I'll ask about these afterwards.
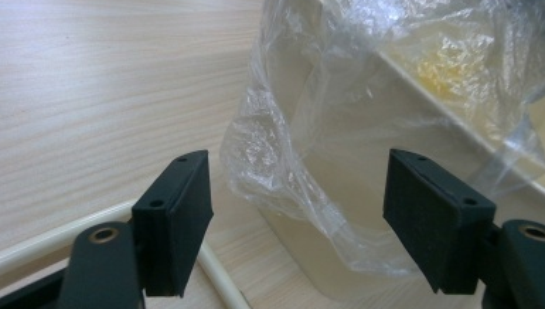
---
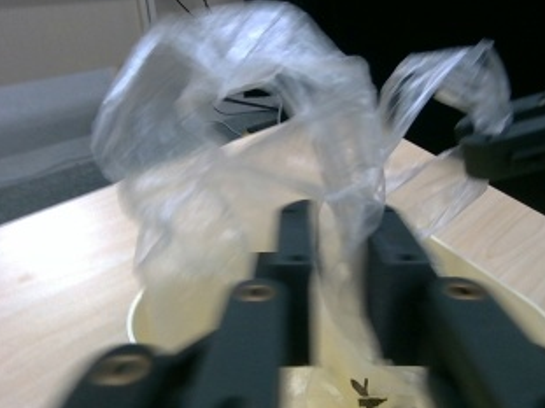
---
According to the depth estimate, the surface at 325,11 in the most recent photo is 128.9 cm from the camera.
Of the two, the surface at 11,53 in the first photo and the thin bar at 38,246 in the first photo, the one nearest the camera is the thin bar at 38,246 in the first photo.
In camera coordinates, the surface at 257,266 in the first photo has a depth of 19.5 cm.
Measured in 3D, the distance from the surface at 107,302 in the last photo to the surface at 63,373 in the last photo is 6.4 cm.
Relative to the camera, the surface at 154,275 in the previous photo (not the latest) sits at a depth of 7.2 cm.
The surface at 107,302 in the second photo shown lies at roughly 34.1 cm from the camera.
